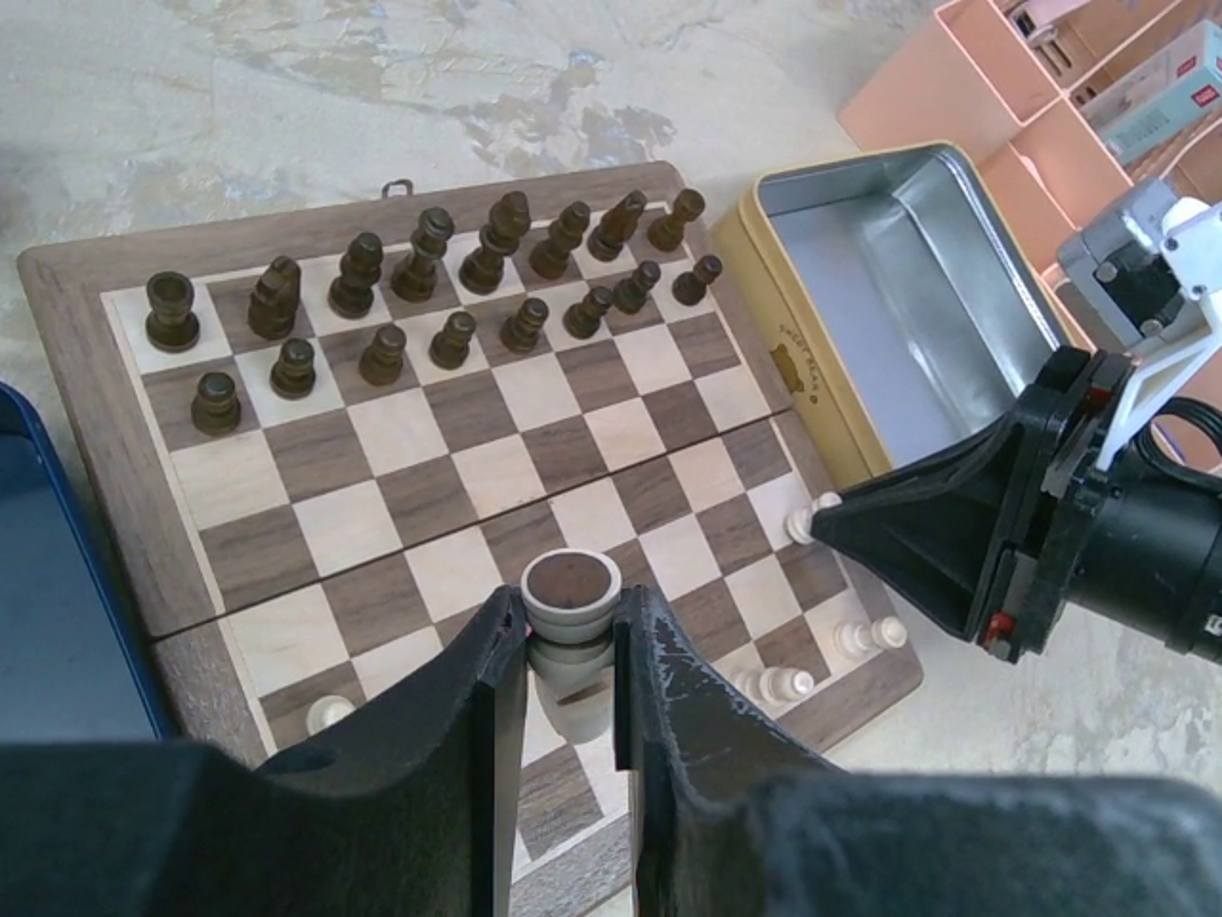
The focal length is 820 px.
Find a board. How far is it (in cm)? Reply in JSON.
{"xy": [327, 530], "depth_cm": 28.8}
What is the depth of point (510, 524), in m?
0.32
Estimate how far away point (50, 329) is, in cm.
27.1
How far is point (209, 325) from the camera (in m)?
0.29
